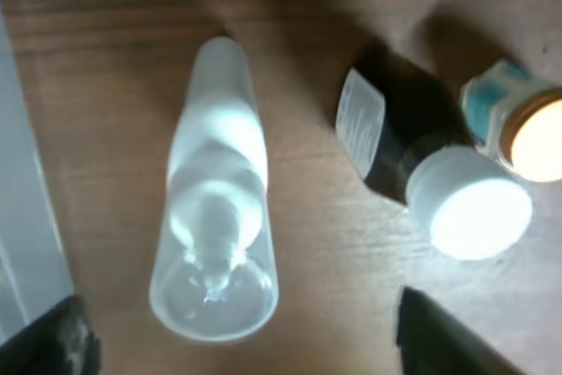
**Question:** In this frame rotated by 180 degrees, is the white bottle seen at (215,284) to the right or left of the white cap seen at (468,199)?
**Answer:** Right.

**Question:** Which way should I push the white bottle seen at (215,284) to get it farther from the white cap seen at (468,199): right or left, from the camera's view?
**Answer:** Left.

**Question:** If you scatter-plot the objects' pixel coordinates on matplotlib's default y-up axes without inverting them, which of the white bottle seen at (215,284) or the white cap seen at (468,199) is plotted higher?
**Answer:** The white bottle.

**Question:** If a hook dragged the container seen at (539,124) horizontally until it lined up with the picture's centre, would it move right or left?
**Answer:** Left.

